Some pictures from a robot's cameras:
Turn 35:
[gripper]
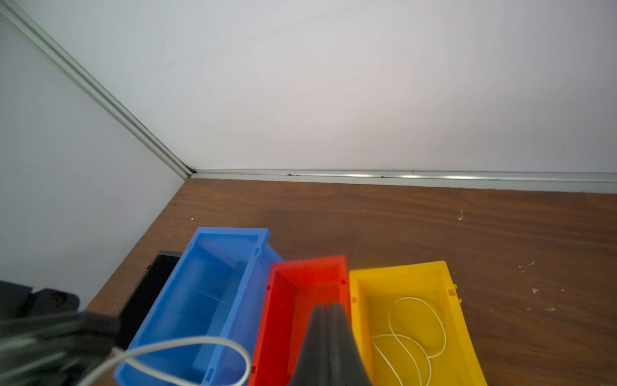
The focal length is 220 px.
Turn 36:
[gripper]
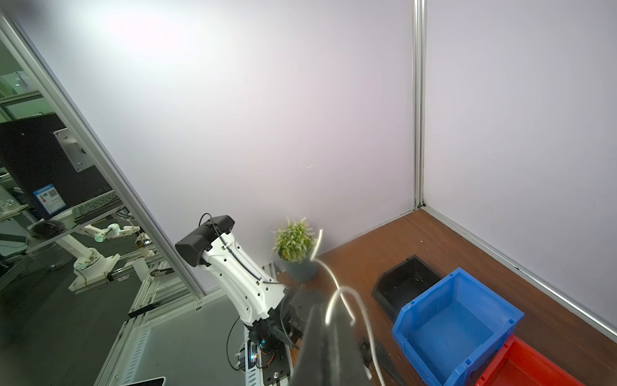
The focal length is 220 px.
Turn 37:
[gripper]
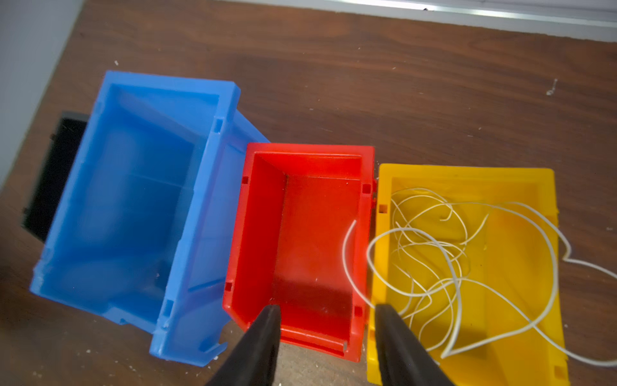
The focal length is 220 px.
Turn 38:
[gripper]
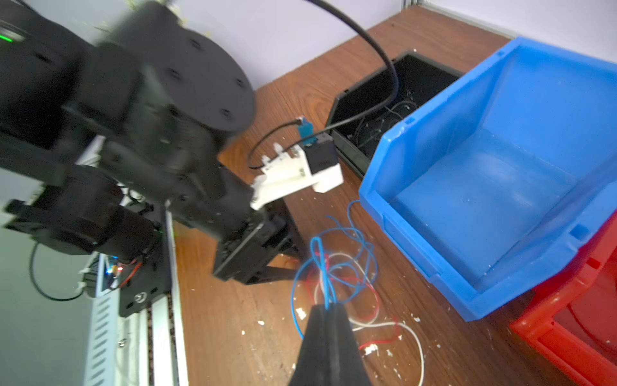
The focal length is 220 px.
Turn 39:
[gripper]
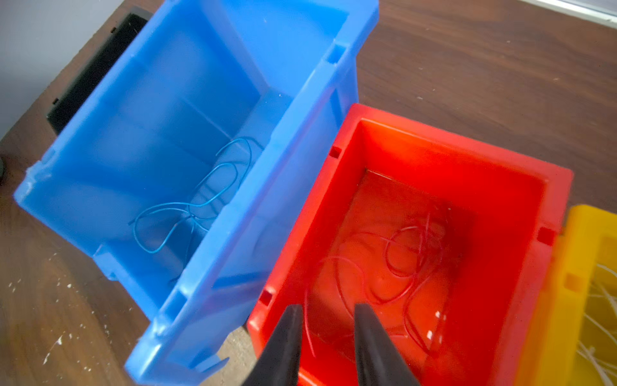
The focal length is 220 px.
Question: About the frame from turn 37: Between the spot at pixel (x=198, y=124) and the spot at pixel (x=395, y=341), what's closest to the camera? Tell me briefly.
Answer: Should be the spot at pixel (x=395, y=341).

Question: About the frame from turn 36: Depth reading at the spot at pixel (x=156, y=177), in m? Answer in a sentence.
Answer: Its depth is about 0.621 m.

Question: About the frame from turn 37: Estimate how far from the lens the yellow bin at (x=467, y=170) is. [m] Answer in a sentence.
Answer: That's 0.171 m.

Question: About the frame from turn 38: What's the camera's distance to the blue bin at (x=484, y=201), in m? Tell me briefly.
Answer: 0.277 m, roughly.

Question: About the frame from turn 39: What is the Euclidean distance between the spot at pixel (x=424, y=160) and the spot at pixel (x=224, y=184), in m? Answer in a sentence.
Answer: My estimate is 0.195 m.

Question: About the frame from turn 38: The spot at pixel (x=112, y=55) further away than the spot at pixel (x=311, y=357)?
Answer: Yes

